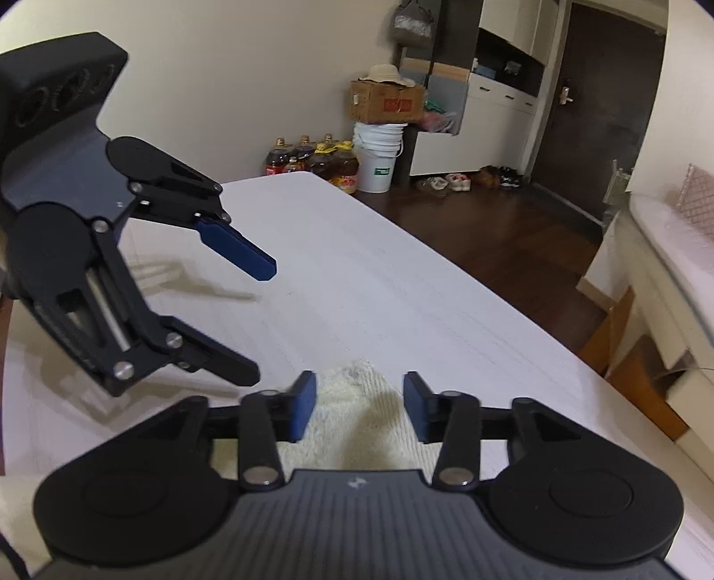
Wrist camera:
Query: How much distance separates the camera from the point at (x=510, y=277), in meters?
Result: 1.491 metres.
Query: How much distance separates the camera from the white bucket at (x=379, y=156), in meters?
Result: 1.784 metres.
Query: How much distance separates the camera from the table at (x=379, y=267), in meters?
Result: 0.279 metres.
Query: How much distance separates the camera from the towel at (x=357, y=423), in meters?
Result: 0.167 metres.
Query: How much distance separates the camera from the point at (x=531, y=127), in meters?
Result: 2.429 metres.
Query: How much distance separates the camera from the point at (x=345, y=205), in meters?
Result: 0.365 metres.
Query: Which is closest to the camera between the point at (x=105, y=170) and the point at (x=332, y=232)?
Result: The point at (x=105, y=170).
Query: What distance is there between the towel at (x=357, y=423) and the white bucket at (x=379, y=156), in meters?
Result: 1.857 metres.
